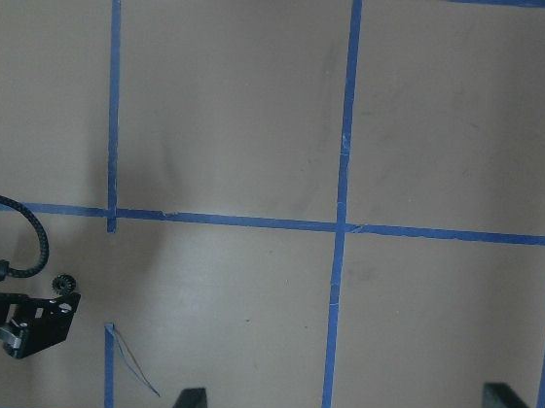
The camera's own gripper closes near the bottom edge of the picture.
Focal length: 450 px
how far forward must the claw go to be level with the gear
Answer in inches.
Roughly 13.0 in.
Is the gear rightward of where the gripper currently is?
No.
